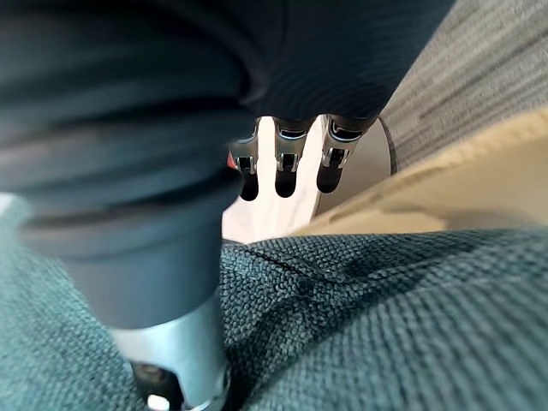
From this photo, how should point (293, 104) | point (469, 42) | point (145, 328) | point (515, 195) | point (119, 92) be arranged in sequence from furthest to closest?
point (469, 42) > point (515, 195) > point (293, 104) > point (145, 328) > point (119, 92)

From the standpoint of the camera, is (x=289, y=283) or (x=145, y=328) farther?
(x=289, y=283)

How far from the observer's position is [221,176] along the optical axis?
0.061 m

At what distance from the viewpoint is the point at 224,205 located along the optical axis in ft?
0.205

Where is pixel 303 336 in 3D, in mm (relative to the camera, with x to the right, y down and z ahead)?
(12, 40, 85)

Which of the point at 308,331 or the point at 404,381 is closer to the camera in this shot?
the point at 404,381

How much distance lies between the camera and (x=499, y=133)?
0.140 meters

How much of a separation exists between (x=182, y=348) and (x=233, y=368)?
30 mm

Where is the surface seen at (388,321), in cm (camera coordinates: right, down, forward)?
(3.3, 2.9, 7.0)

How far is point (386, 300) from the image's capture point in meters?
0.078

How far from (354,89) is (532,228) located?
6.8 centimetres

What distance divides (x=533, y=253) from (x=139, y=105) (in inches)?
3.79

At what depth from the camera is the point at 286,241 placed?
0.113 m

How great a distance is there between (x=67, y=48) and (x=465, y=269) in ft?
0.326

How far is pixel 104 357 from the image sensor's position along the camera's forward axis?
0.102 metres

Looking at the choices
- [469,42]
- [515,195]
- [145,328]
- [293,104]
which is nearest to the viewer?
[145,328]

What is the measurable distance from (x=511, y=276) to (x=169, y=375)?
90 mm

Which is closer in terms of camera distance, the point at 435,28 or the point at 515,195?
the point at 435,28

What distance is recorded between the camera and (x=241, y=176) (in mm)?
68

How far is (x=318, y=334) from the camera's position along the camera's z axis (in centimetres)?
8.3

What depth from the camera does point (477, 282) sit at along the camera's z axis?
0.066m

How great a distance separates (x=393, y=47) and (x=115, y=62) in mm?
64

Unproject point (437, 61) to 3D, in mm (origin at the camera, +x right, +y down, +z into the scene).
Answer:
(362, -329, 550)
